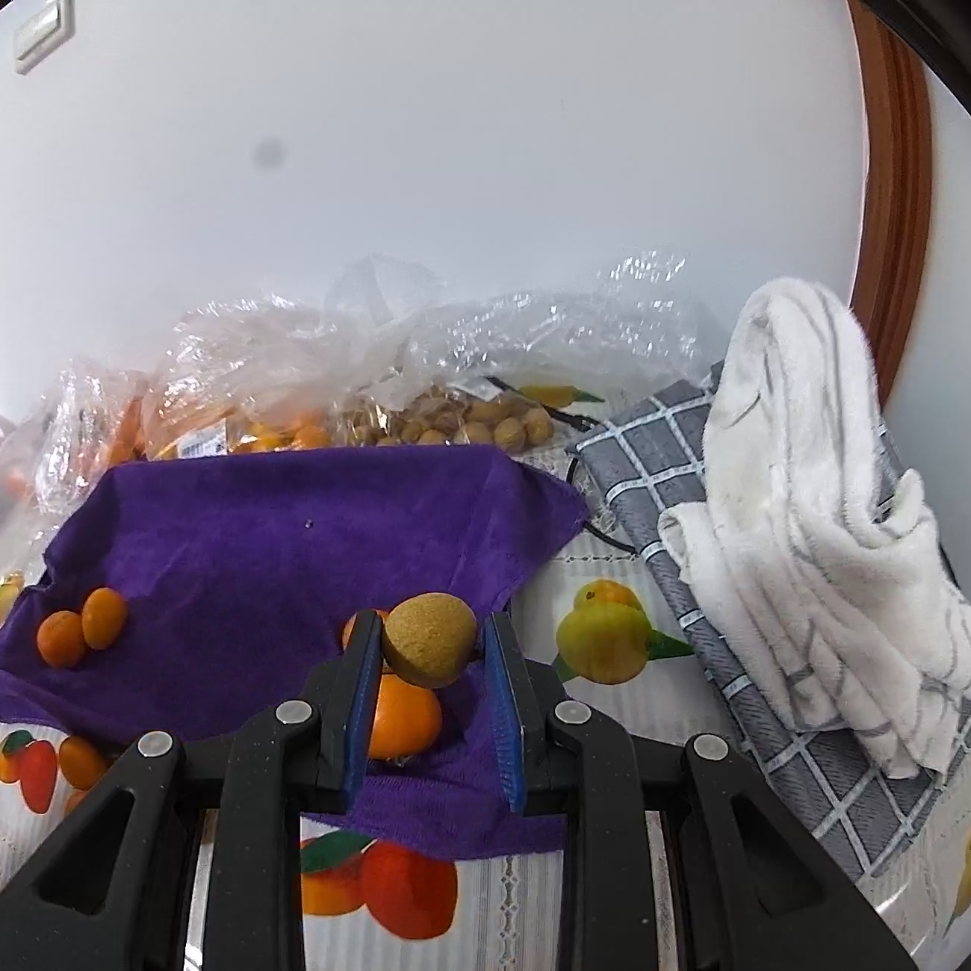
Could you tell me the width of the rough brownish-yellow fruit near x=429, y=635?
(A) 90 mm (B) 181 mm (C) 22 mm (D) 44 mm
C
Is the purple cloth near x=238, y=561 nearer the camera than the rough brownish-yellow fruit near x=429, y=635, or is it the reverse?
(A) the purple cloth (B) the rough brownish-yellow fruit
B
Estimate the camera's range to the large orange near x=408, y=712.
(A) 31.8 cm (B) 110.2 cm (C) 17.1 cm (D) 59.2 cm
C
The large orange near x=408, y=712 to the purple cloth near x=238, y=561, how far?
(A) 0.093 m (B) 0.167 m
B
